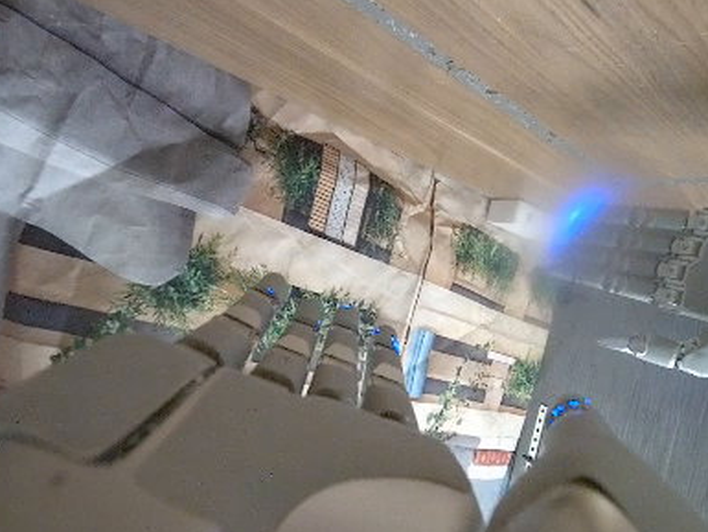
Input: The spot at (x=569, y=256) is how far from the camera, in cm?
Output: 41.5 cm
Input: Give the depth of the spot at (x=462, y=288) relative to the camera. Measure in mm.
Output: 803 mm
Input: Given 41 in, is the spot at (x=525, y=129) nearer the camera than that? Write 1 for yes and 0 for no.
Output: 1
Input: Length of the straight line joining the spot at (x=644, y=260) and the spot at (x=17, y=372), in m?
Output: 0.644 m
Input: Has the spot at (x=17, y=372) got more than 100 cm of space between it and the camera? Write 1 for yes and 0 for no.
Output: 0
